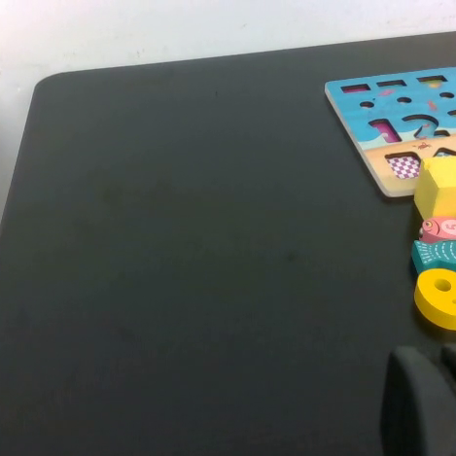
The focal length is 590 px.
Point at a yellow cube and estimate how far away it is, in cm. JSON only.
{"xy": [454, 187], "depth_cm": 37.8}
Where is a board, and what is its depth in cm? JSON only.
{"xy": [403, 119], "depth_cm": 50.2}
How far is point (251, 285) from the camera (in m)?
0.363
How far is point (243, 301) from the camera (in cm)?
35.3
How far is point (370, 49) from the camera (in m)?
0.614
